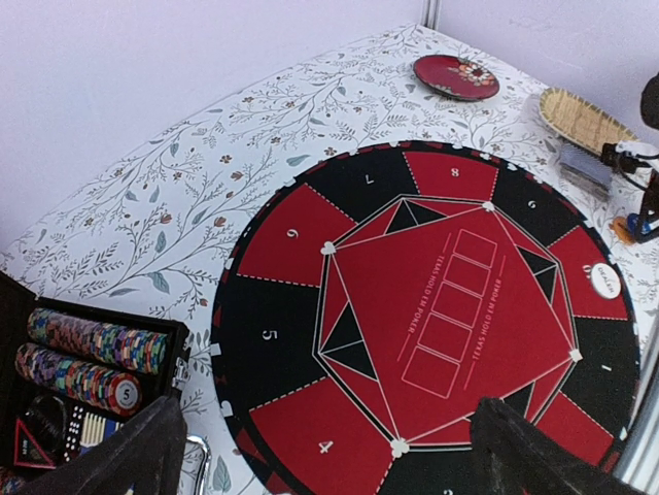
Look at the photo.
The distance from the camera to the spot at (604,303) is 0.31 m.
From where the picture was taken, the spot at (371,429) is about 0.27 m away.
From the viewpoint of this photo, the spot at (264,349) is 0.31 m away.
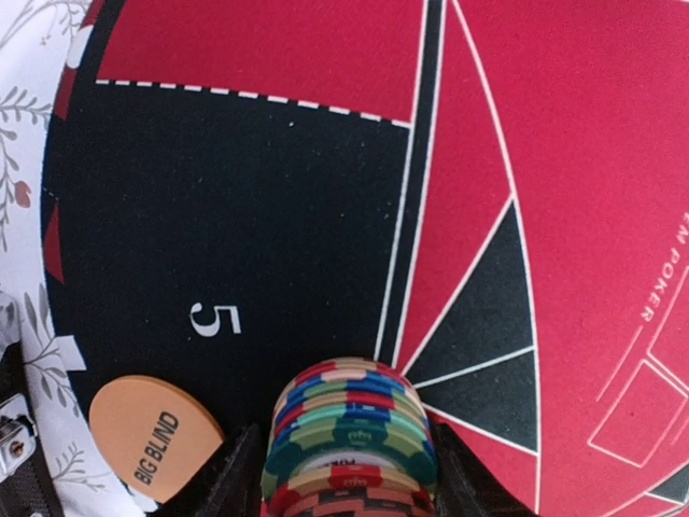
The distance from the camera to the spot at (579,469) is 0.10 m.
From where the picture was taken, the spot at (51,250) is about 0.09 m away.
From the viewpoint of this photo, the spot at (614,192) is 0.09 m away.
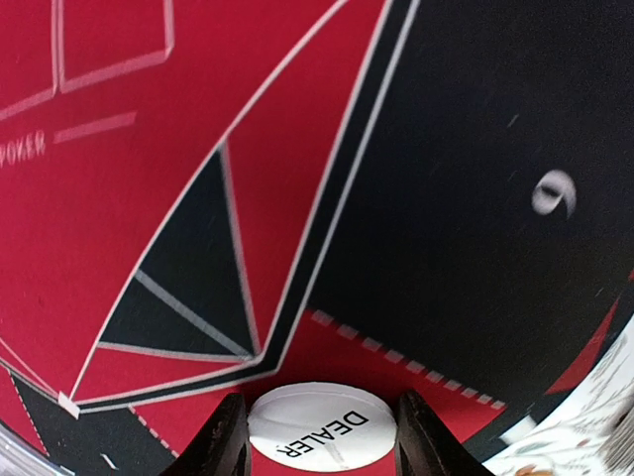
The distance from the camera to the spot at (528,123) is 0.06 m.
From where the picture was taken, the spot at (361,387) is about 0.09 m away.
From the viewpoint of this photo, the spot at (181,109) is 0.07 m away.
